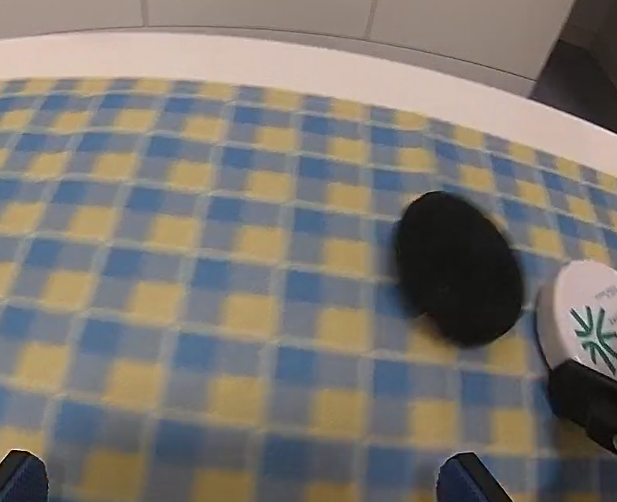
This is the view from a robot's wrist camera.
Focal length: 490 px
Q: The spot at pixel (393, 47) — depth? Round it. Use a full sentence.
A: The distance from the camera to the spot at pixel (393, 47) is 101 centimetres.
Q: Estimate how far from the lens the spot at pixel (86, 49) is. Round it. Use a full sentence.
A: From the lens, the spot at pixel (86, 49) is about 21 centimetres away.
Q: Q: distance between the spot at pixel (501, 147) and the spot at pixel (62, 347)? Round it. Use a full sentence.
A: The spot at pixel (501, 147) and the spot at pixel (62, 347) are 20 centimetres apart.
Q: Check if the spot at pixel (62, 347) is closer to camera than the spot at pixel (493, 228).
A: Yes.
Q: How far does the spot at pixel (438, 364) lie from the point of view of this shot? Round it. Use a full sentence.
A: Seen from the camera, the spot at pixel (438, 364) lies at a depth of 14 centimetres.
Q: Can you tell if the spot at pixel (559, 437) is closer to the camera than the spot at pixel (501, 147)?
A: Yes.
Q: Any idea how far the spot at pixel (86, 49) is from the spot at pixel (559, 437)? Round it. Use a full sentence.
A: distance from the spot at pixel (86, 49) to the spot at pixel (559, 437) is roughly 27 centimetres
